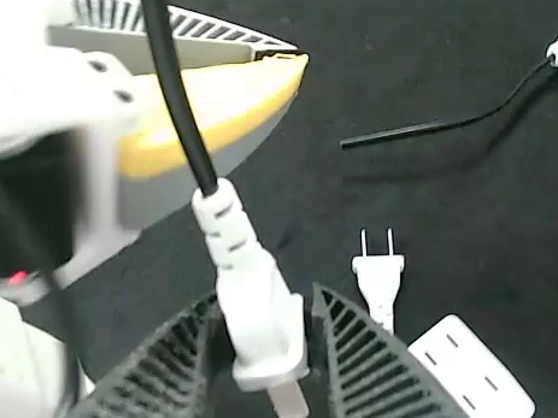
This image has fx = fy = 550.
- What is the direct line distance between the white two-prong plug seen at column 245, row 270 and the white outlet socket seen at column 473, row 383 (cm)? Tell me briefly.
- Roughly 14.4 centimeters in a straight line.
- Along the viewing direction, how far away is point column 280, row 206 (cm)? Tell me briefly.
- Maybe 28.7 centimeters.
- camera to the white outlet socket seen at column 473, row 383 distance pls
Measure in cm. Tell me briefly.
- Roughly 20.9 centimeters from the viewpoint.
